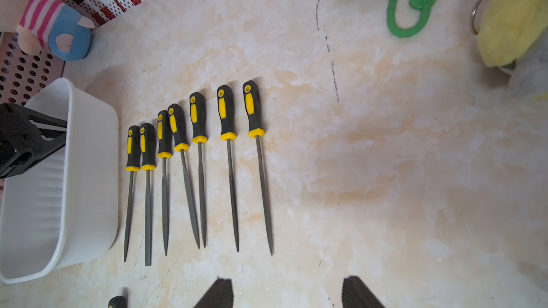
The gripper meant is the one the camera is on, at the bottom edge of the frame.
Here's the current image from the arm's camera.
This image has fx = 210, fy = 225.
the white storage box near 89,187 left or right of hand = left
remaining end effector advance to the white storage box near 89,187 = 0.166 m
